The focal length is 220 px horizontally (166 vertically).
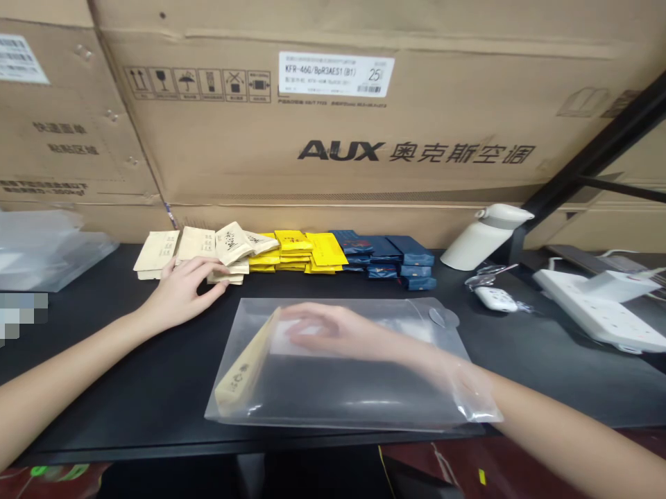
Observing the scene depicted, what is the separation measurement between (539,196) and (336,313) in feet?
1.697

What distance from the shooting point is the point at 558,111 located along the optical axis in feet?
1.267

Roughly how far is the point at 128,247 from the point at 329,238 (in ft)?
1.314

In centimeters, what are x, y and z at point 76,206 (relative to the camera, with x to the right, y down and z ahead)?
(-46.1, -10.3, 31.2)

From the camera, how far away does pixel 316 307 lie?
0.269 m

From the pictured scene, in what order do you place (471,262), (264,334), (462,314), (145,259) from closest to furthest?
(264,334), (145,259), (462,314), (471,262)

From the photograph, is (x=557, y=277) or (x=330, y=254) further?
(x=557, y=277)

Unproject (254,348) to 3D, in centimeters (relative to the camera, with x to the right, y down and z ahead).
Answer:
(-8.4, 13.9, 21.8)

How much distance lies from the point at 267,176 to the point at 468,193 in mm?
386

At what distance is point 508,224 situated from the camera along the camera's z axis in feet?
1.474

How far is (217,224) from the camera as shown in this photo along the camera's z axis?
16.18 inches

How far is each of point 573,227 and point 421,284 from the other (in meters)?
0.470

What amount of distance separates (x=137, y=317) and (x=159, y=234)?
236 millimetres

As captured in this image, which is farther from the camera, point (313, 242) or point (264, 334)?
point (313, 242)

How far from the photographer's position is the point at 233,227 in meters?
0.376

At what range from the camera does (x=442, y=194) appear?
47.1 cm

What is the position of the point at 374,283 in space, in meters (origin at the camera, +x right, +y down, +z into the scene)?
(0.071, 0.082, 0.424)

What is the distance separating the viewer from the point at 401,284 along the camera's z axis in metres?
0.438

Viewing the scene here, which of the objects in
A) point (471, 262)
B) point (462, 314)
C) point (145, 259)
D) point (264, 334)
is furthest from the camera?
point (471, 262)

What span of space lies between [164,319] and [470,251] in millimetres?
545

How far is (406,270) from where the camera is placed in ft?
1.415

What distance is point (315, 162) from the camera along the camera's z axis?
0.352 metres

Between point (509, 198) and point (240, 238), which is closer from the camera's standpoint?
point (240, 238)
